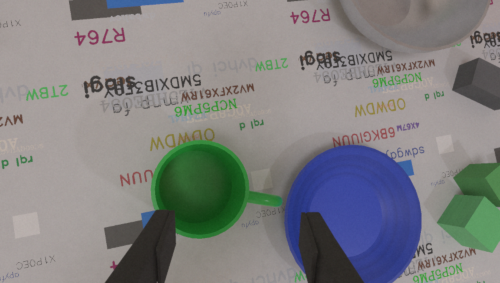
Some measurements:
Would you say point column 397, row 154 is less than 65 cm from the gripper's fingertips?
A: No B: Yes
B: Yes
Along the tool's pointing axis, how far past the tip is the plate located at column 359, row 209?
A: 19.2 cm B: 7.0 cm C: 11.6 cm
A: 19.2 cm
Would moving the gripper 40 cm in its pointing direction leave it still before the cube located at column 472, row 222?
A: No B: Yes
A: No
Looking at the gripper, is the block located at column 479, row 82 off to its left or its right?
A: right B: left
A: right
